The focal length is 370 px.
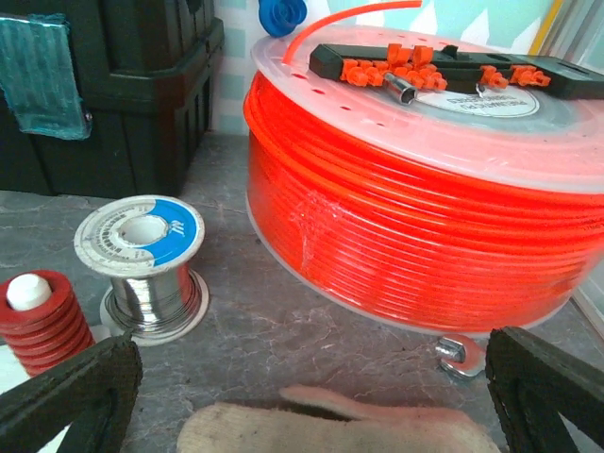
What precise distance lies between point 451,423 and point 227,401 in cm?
11.0

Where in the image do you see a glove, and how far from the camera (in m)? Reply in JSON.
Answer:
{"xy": [330, 425], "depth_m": 0.159}

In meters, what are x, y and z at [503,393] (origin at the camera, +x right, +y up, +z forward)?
(0.049, -0.040, 0.086)

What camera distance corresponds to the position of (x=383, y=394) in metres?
0.21

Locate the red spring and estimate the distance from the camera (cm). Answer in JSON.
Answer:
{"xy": [38, 316], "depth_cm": 14.4}

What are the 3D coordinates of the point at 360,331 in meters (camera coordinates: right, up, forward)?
(0.039, -0.069, 0.237)

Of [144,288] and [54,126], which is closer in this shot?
[144,288]

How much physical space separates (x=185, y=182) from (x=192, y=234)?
0.15 metres

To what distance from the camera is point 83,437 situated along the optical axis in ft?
0.26

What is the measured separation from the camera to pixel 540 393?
2.88 inches

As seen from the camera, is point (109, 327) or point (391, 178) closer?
point (391, 178)

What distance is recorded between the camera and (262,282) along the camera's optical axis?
25.9 centimetres

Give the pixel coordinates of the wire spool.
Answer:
[146,260]

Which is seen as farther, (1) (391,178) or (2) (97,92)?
(2) (97,92)

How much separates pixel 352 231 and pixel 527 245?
0.10 meters

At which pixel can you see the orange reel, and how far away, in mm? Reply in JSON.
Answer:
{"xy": [425, 217], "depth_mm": 193}

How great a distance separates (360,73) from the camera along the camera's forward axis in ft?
0.76

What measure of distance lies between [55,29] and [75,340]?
175 mm

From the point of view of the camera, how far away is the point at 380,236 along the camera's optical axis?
209 mm

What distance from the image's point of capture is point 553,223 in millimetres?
191

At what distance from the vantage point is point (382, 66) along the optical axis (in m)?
0.24
